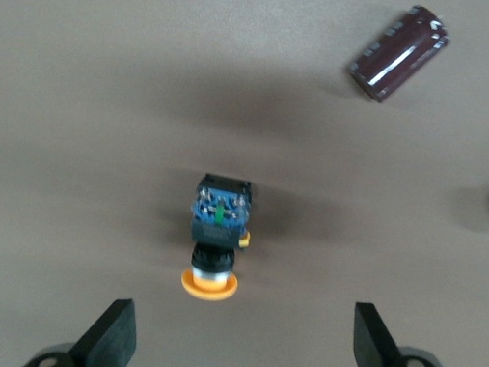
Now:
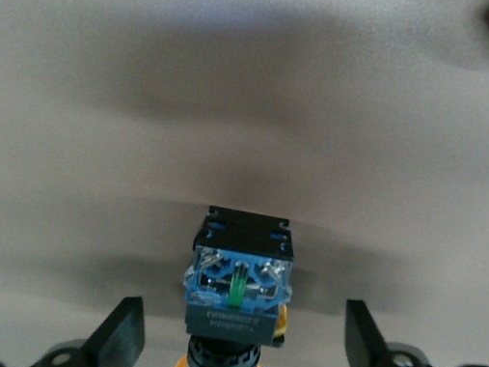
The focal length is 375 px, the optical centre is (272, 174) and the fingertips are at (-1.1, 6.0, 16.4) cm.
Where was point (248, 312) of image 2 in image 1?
[225, 227]
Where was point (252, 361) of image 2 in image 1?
[228, 261]
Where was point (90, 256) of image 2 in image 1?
[137, 204]
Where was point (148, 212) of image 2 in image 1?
[171, 177]
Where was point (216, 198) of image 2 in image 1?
[210, 168]
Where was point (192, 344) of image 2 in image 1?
[194, 251]
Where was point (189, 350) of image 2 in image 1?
[192, 255]
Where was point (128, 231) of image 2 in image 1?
[160, 188]
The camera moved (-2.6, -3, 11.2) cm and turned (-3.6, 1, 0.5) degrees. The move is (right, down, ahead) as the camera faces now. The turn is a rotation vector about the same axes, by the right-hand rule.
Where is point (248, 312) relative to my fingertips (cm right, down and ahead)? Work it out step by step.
Same point in image 1: (225, 227)
Lens distortion: small
Without the rotation = (225, 227) rotated by (3.6, -1, -0.5) degrees = (219, 204)
Shift in y = 204 - 312 = -108 px
Pixels from centre = 204 - 174 = 30 px
Depth = (focal length · move down - pixels from centre · move ahead) / shift = (375 · (-3) - 30 · 11.2) / (-108) = (-1125 - 336) / (-108) = -1461 / (-108) = 13.5 cm
Right of the camera = (x - centre x) · depth / focal length = (248 - 272) · 13.5 / 375 = -0.9 cm
Down from the camera = (y - centre y) · depth / focal length = (312 - 174) · 13.5 / 375 = 5.0 cm
Offset = (right, down, depth) - fingertips = (-0.9, 5.0, 13.5) - (-1.1, 6.0, 16.4) = (0.2, -1.0, -2.9) cm
Between the fingers? maybe
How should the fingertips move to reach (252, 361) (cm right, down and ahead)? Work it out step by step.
Same point in image 1: (228, 261)
Lens distortion: small
Without the rotation = (228, 261) rotated by (3.6, -1, -0.5) degrees = (223, 237)
Shift in y = 237 - 361 = -124 px
Pixels from centre = 237 - 174 = 63 px
Depth = (focal length · move down - pixels from centre · move ahead) / shift = (375 · (-3) - 63 · 11.2) / (-124) = (-1125 - 705.6) / (-124) = -1830.6 / (-124) = 14.8 cm
Right of the camera = (x - centre x) · depth / focal length = (252 - 272) · 14.8 / 375 = -0.8 cm
Down from the camera = (y - centre y) · depth / focal length = (361 - 174) · 14.8 / 375 = 7.4 cm
Offset = (right, down, depth) - fingertips = (-0.8, 7.4, 14.8) - (-1.1, 6.0, 16.4) = (0.3, 1.4, -1.6) cm
Between the fingers? maybe
